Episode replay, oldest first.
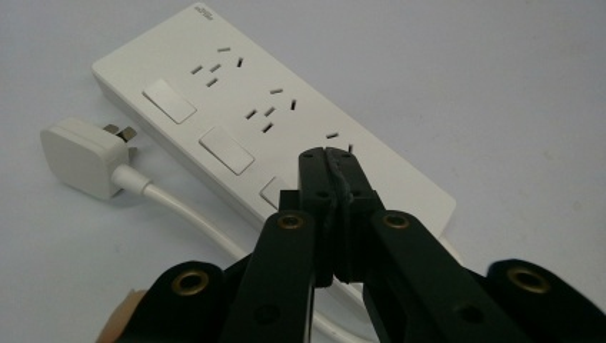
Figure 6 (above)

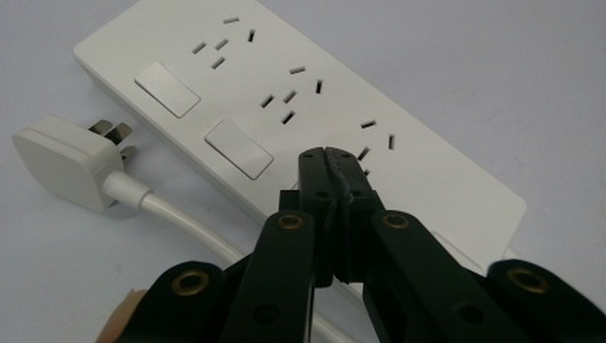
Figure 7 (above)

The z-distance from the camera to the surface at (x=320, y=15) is 19.4 centimeters.
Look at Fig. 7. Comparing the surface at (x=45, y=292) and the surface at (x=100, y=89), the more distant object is the surface at (x=100, y=89).
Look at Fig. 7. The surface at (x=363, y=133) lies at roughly 14.5 centimeters from the camera.
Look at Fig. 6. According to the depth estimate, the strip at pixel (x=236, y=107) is 18.0 centimeters from the camera.
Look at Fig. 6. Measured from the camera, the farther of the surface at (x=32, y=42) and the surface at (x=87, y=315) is the surface at (x=32, y=42).
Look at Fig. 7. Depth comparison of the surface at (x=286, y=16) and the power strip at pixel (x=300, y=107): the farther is the surface at (x=286, y=16).
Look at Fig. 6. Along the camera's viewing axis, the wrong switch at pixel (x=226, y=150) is 16.8 centimeters out.
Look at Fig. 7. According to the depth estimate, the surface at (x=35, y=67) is 16.5 centimeters from the camera.
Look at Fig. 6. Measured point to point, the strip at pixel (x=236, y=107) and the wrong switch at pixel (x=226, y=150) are 2.9 centimeters apart.
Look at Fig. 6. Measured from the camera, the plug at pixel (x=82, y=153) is 14.6 centimeters away.
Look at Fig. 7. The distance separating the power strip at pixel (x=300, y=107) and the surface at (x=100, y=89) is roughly 10.7 centimeters.
